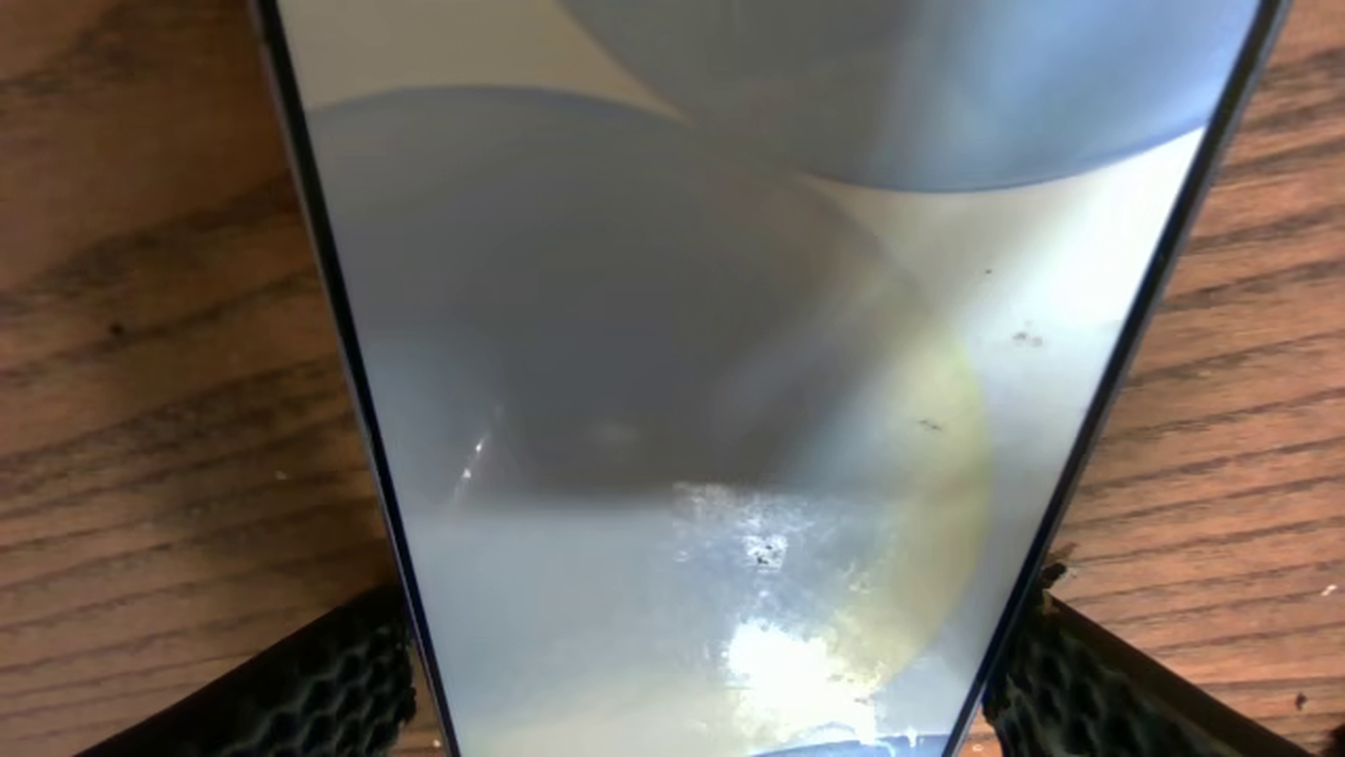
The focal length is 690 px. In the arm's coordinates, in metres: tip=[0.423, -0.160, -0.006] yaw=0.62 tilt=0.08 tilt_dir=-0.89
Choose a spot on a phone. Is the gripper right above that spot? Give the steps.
Phone: pixel (749, 242)
Going straight down, the gripper lands at: (667, 622)
Offset right in the picture: about 0.007 m
Offset up in the picture: about 0.058 m
Picture right, in the arm's axes = (cos(yaw), sin(yaw)) = (cos(0.62), sin(0.62)) = (0.814, 0.581)
Picture up, in the arm's axes = (-sin(yaw), cos(yaw)) = (-0.581, 0.814)
Move = offset right * picture right + offset up * picture up = 0.007 * (0.814, 0.581) + 0.058 * (-0.581, 0.814) = (-0.028, 0.051) m
New position = tip + move = (0.423, -0.160) + (-0.028, 0.051) = (0.395, -0.109) m
Length of the move = sqrt((-0.028)^2 + 0.051^2) = 0.058 m
Lined up (within 0.02 m)? 0.058 >= 0.02, so no
